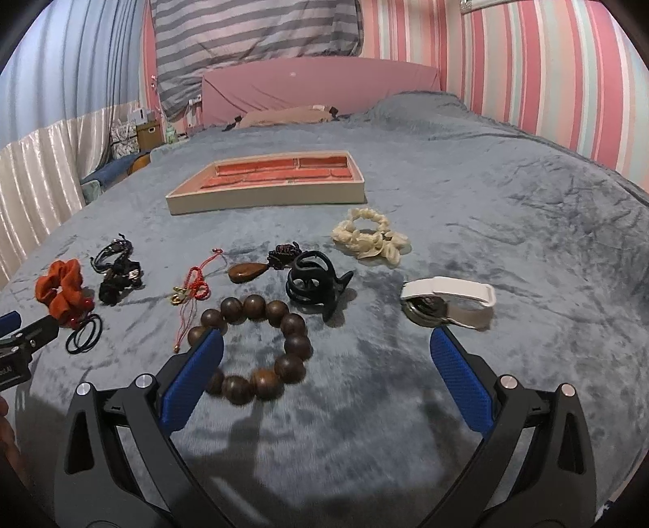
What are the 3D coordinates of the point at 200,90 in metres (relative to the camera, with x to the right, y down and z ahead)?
(-1.051, -1.416, 1.579)

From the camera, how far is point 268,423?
0.406 feet

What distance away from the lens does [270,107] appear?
66.30 inches

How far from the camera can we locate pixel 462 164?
532 millimetres

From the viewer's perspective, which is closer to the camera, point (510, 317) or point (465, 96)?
point (510, 317)

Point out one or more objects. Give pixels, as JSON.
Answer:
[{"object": "wooden bead bracelet", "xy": [260, 345]}]

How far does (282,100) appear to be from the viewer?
1.66m

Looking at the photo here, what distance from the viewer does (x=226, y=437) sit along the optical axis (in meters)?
0.11

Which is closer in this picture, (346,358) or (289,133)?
(346,358)

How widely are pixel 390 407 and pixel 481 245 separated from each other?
236mm

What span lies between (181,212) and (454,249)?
0.41m

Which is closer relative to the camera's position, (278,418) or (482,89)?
(278,418)

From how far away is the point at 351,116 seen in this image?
5.282 feet

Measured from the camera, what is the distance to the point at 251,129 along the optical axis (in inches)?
51.58

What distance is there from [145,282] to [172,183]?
0.43 meters

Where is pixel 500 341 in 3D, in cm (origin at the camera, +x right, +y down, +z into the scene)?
(15.0, 7.1, 16.6)

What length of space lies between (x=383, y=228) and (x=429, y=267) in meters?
0.07

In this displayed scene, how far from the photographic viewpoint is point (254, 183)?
0.47 m
